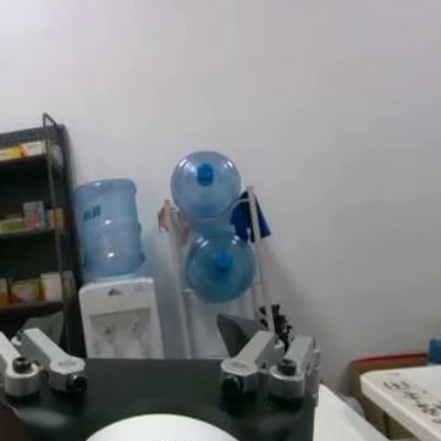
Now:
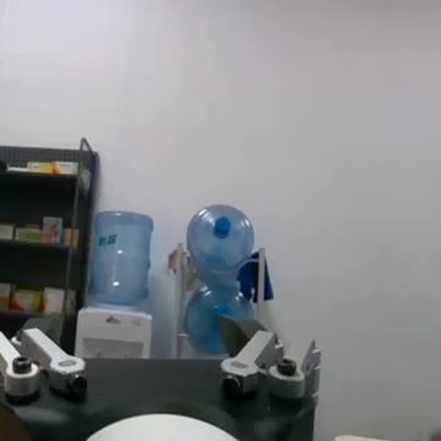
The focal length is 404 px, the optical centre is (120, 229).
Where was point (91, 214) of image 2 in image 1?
[70, 190]
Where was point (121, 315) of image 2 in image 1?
[122, 285]
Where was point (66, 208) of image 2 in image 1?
[44, 189]
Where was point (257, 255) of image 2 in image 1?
[246, 195]
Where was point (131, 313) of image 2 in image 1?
[131, 280]
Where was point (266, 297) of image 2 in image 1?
[263, 234]
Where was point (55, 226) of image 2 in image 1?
[37, 210]
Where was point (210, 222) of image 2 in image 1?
[192, 172]
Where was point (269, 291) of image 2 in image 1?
[265, 228]
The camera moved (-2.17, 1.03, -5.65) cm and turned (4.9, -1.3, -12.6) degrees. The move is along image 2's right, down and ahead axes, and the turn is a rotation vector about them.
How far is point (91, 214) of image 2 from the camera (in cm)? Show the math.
Match in image 1: (70, 190)
Lens distortion: small
Corrected for the turn = (70, 190) rotated by (-4.9, 1.3, 12.6) degrees = (85, 216)
Shift in x = 85 - 91 = -6 px, too small to triangulate
Estimated depth ≈ 208.0 cm
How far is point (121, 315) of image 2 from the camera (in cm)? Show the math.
Match in image 1: (122, 285)
Lens distortion: small
Corrected for the turn = (122, 285) rotated by (-4.9, 1.3, 12.6) degrees = (115, 321)
Shift in x = 115 - 121 = -6 px, too small to triangulate
Estimated depth ≈ 160.1 cm
